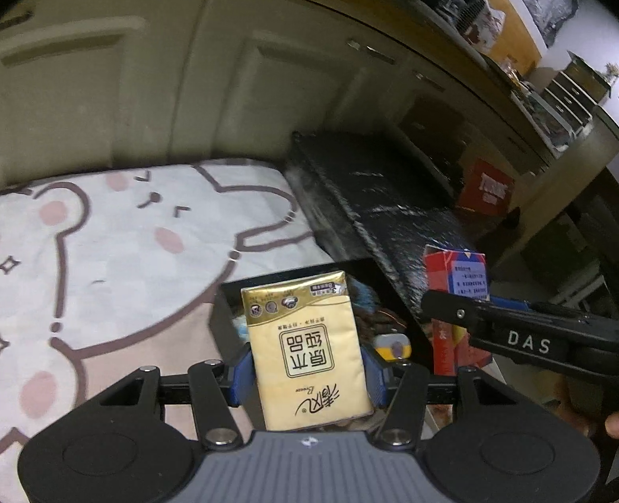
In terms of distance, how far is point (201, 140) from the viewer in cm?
41.9

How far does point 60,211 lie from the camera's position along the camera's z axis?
28.0 centimetres

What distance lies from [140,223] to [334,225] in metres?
0.257

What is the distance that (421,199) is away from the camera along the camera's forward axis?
473mm

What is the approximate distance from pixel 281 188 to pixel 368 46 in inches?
11.14

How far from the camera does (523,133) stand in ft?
2.557

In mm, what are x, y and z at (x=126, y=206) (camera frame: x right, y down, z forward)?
(-237, -65, 332)

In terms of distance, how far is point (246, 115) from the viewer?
42.0cm

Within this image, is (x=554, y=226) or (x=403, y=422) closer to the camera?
(x=403, y=422)

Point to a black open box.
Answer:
[310,271]

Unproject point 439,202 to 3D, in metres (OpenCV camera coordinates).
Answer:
(0.232, -0.092, 0.494)

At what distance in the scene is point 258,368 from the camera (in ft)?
0.416

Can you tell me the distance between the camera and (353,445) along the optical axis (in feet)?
0.181

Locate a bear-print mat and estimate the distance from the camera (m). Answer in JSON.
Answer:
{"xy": [111, 249], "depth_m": 0.285}

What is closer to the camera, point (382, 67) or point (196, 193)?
point (196, 193)

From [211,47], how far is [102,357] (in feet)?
1.234

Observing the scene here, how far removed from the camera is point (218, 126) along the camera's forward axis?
414 millimetres

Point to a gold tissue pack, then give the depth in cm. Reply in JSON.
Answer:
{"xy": [308, 349], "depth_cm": 12.9}

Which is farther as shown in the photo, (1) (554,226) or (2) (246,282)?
(1) (554,226)

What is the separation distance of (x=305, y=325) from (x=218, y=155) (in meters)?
0.408
